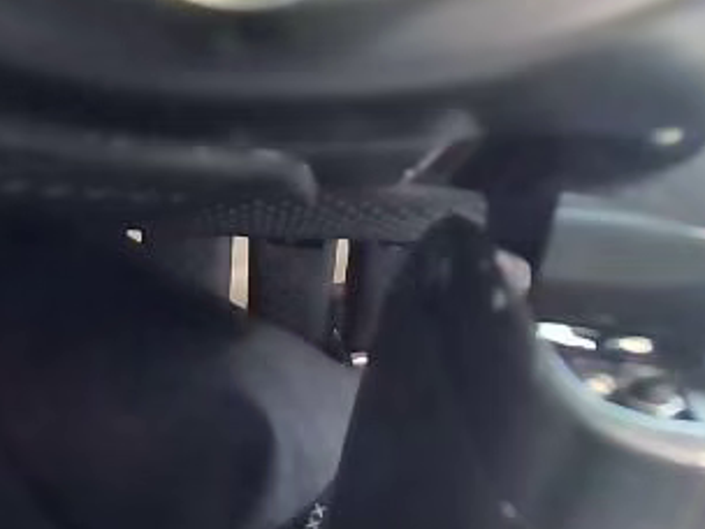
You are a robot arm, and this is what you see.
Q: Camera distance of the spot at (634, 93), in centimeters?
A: The depth is 6cm.
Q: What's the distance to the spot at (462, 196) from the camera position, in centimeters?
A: Estimated at 7cm.
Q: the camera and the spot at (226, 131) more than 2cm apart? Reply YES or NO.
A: YES
